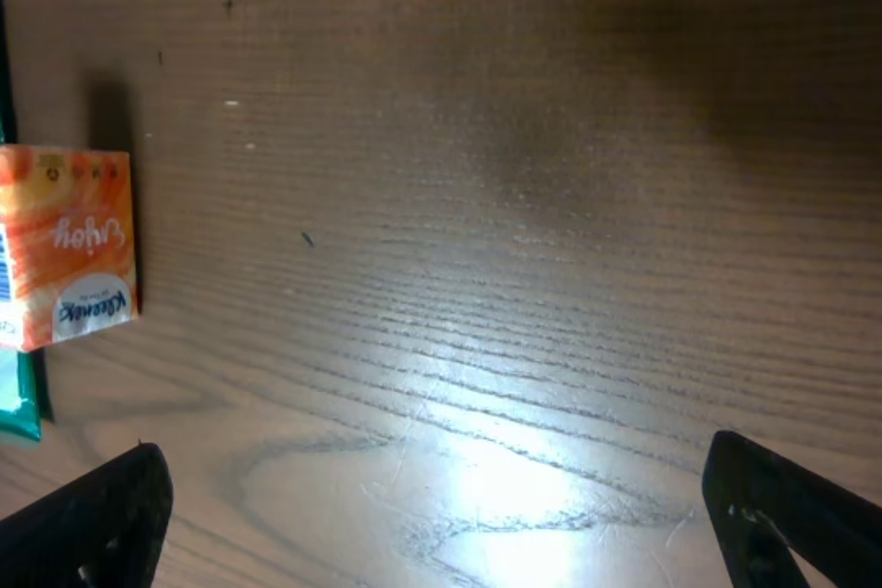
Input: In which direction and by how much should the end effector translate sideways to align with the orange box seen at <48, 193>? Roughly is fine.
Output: left 14 cm
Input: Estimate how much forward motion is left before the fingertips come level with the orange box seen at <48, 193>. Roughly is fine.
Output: 12 cm
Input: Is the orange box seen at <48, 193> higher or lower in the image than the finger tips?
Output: higher
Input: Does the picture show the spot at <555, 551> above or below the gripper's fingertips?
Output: below
